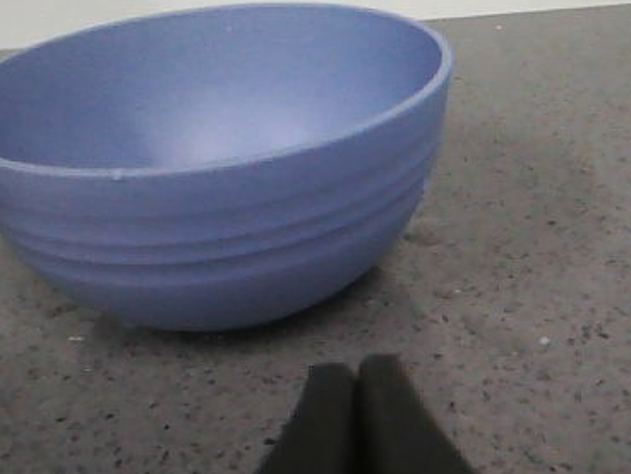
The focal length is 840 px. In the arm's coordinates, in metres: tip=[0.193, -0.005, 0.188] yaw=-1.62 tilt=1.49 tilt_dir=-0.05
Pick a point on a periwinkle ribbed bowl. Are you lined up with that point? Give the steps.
Periwinkle ribbed bowl: at (201, 169)
Going straight down, the gripper lands: below the picture
Error right in the picture ≈ -0.035 m
Error up in the picture ≈ 0.081 m
Picture right, in the arm's axes = (cos(yaw), sin(yaw)) = (cos(-1.62), sin(-1.62)) = (-0.049, -0.999)
Picture up, in the arm's axes = (-sin(yaw), cos(yaw)) = (0.999, -0.049)
Move = error right · picture right + error up · picture up = -0.035 · (-0.049, -0.999) + 0.081 · (0.999, -0.049) = (0.083, 0.031) m
New position = tip + move = (0.193, -0.005) + (0.083, 0.031) = (0.276, 0.026) m
Length of the move = √(0.083² + 0.031²) = 0.089 m
Lined up (within 0.02 m)? 0.089 ≥ 0.02, so no
